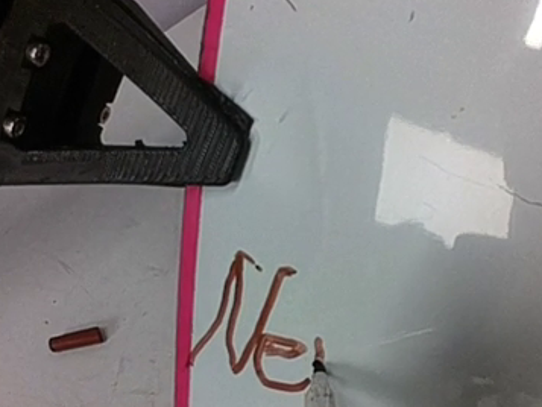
Prompt: What is the distance between the camera and pixel (x=345, y=152)?
Response: 5.1 in

Prompt: Pixel (x=488, y=272) further away than pixel (x=56, y=55)? Yes or no?
Response: no

Prompt: Give an estimate of the distance between pixel (x=363, y=70) and pixel (x=395, y=306).
Response: 2.4 in

